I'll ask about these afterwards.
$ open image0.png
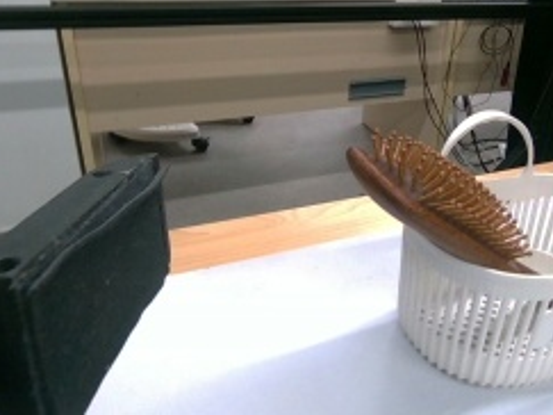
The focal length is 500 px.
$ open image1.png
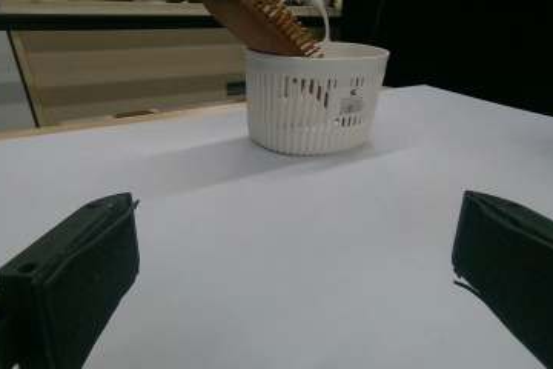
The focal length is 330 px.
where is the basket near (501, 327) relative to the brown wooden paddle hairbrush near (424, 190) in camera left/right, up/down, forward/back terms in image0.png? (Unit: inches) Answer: right 2.1; down 3.4; forward 1.4
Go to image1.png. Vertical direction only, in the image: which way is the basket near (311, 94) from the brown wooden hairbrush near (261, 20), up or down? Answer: down
